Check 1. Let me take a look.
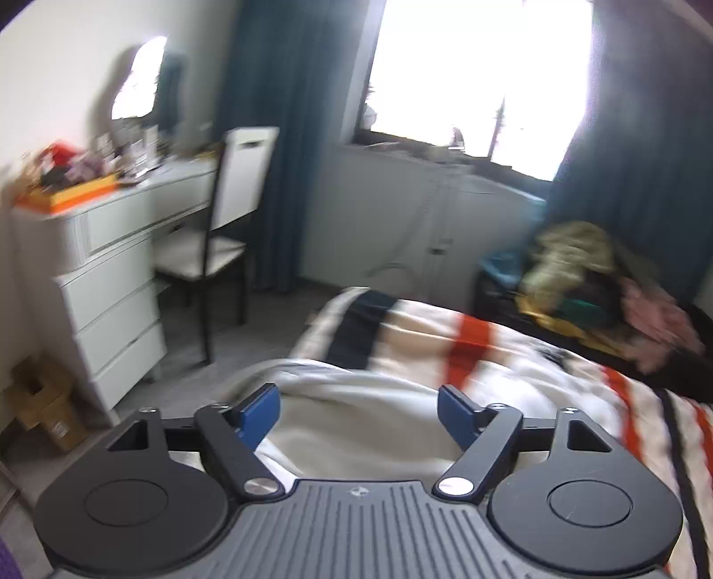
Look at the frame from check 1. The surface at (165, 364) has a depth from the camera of one hundred twenty-eight centimetres.
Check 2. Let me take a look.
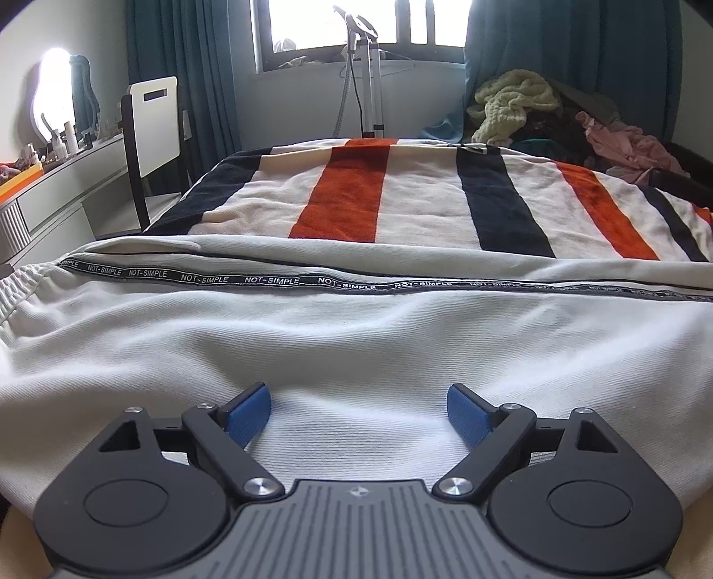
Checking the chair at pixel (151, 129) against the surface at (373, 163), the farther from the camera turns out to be the chair at pixel (151, 129).
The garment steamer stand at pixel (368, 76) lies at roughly one hundred twenty-five centimetres from the camera.
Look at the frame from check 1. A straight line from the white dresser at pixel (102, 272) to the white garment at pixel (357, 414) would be eighty-seven centimetres long.
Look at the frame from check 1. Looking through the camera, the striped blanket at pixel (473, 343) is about sixty-four centimetres away.
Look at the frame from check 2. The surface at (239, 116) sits one hundred forty-six centimetres from the camera.
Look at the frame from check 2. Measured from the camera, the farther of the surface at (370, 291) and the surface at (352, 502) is the surface at (370, 291).
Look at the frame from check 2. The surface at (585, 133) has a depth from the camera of ninety-six centimetres.
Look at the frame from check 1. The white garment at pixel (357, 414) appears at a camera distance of thirty-seven centimetres.
